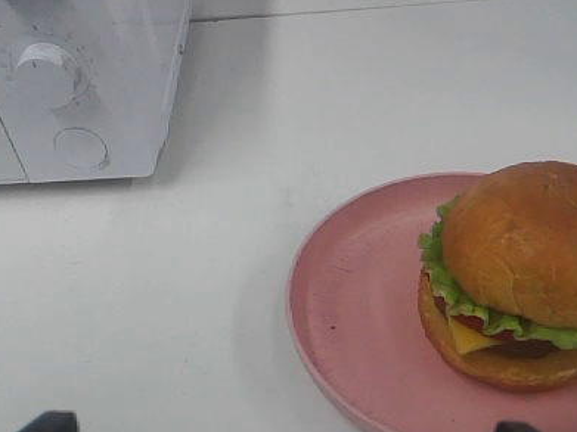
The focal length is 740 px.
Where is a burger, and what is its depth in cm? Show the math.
Pixel: (540, 258)
Edges: (536, 162), (536, 389)
Apparent size = 389 − 162 = 227 px
Physical size ≈ 11.5 cm
Distance from the camera = focal length × physical size / apparent size = 740 × 11.5 / 227 = 37.5 cm
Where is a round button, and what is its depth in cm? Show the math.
Pixel: (80, 148)
Edges: (55, 147), (105, 147)
Apparent size = 105 − 55 = 50 px
Physical size ≈ 3.4 cm
Distance from the camera = focal length × physical size / apparent size = 740 × 3.4 / 50 = 50.3 cm
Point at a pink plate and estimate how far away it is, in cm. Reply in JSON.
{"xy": [366, 351], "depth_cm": 42.2}
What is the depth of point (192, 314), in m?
0.459
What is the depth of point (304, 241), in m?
0.451
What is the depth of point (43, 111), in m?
0.488
